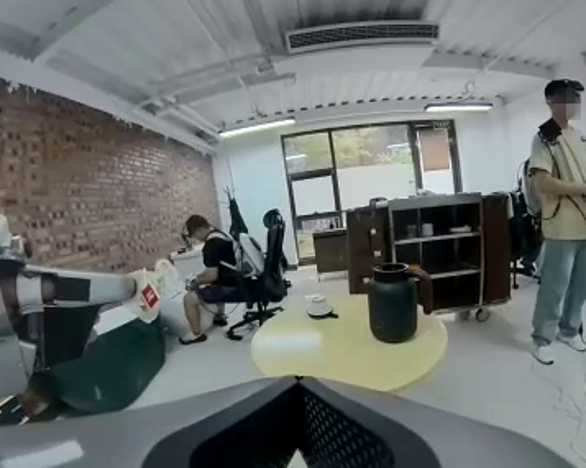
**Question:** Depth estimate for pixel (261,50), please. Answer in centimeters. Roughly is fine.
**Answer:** 245cm.

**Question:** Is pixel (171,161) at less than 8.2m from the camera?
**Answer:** yes

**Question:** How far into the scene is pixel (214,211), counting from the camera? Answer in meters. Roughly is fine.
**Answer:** 4.70m, roughly.

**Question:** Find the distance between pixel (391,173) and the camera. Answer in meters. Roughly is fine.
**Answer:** I'd estimate 4.75m.

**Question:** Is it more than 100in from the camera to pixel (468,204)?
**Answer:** no

